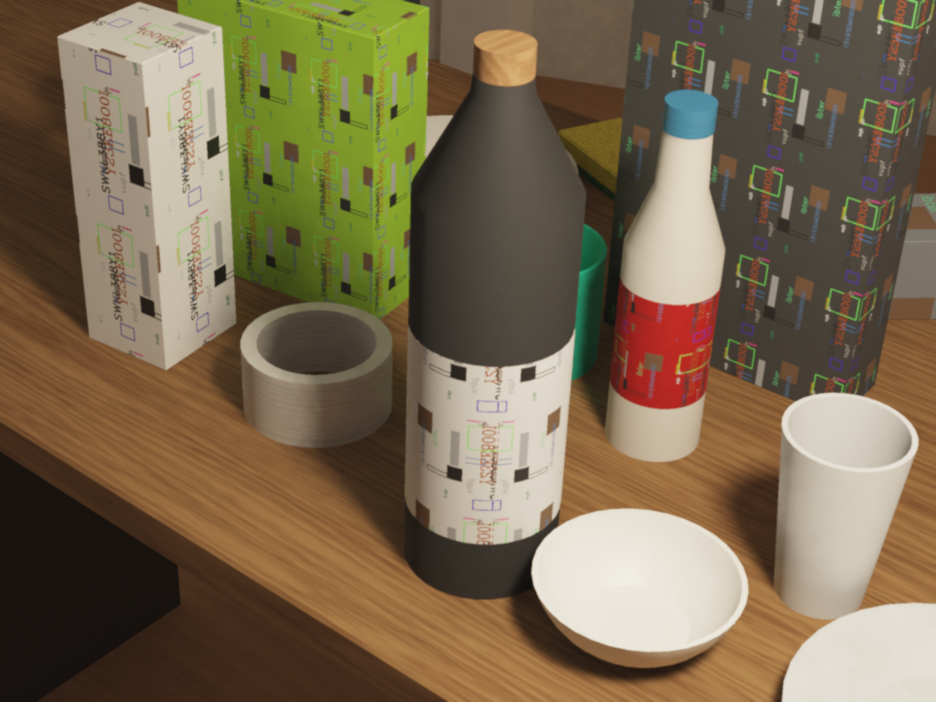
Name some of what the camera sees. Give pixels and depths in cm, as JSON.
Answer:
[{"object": "cup", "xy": [836, 499], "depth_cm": 85.3}, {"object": "bowl", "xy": [639, 586], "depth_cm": 91.9}]

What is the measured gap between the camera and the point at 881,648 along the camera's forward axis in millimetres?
872

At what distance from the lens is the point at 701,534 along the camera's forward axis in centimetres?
90.9

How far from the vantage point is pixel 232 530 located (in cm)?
95.4

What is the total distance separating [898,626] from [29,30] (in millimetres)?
1049

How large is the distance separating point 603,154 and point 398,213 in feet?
0.867

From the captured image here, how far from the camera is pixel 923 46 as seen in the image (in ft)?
3.093

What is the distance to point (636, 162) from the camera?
108.3 cm

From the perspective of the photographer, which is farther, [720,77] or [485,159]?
[720,77]

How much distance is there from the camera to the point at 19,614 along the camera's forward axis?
2.043 metres

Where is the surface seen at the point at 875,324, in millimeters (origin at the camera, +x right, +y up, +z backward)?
(263, 17, -1058)

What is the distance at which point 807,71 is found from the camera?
3.201 ft

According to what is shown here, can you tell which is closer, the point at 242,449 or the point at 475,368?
the point at 475,368

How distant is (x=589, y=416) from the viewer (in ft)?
3.489

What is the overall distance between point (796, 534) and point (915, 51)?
0.286 metres

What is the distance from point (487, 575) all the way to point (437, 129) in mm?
567

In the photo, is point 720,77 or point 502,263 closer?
point 502,263

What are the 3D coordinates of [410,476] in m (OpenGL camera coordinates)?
(-0.031, -0.069, -0.898)
